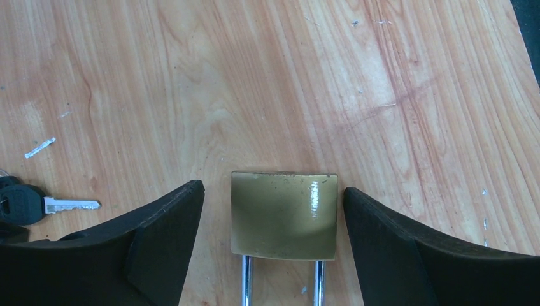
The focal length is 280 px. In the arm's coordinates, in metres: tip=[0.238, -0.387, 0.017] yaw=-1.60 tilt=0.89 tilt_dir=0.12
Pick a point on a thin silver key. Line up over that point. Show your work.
Thin silver key: pixel (56, 205)
Going straight down, the gripper lands at: (273, 190)
Offset right in the image ≈ -0.143 m
Offset up in the image ≈ -0.017 m
Image right, in the arm's axes = (cos(yaw), sin(yaw)) = (cos(-1.60), sin(-1.60)) = (-0.029, -1.000)
Image up, in the arm's axes = (-sin(yaw), cos(yaw)) = (1.000, -0.029)
Move = offset right × image right + offset up × image up = -0.143 × (-0.029, -1.000) + (-0.017) × (1.000, -0.029) = (-0.013, 0.143) m
New position = tip + move = (0.238, -0.387) + (-0.013, 0.143) = (0.225, -0.244) m
Length of the move = √((-0.013)² + 0.143²) = 0.144 m
Lined up already (within 0.02 m)? 0.144 ≥ 0.02, so no
